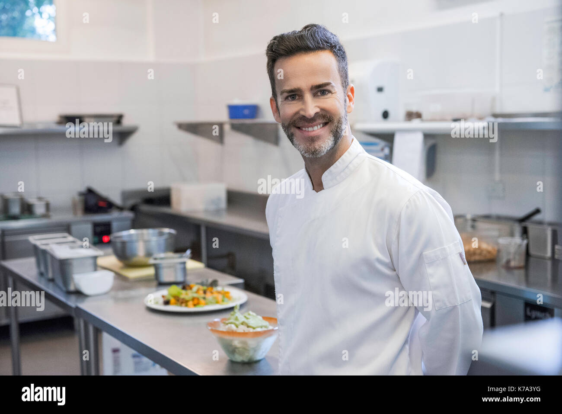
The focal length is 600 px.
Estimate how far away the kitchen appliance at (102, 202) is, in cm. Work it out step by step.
Endpoints: (86, 187), (121, 209)
Actual span: about 31.1 cm
Span in the image = sqrt((121 - 86)^2 + (209 - 187)^2) = 41 px
Depth = focal length * actual span / span in the image = 600 * 31.1 / 41 = 455.1 cm
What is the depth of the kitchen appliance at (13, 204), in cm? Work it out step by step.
Endpoints: (11, 193), (11, 219)
Actual span: about 18.2 cm
Span in the image = 219 - 193 = 26 px
Depth = focal length * actual span / span in the image = 600 * 18.2 / 26 = 420.0 cm
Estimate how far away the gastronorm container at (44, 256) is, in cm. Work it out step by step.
Endpoints: (29, 241), (80, 241)
Actual span: about 22.6 cm
Span in the image = 80 - 29 = 51 px
Depth = focal length * actual span / span in the image = 600 * 22.6 / 51 = 265.9 cm
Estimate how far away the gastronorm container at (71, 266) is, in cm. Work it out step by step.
Endpoints: (48, 253), (103, 253)
Actual span: about 20.9 cm
Span in the image = 103 - 48 = 55 px
Depth = focal length * actual span / span in the image = 600 * 20.9 / 55 = 228.0 cm
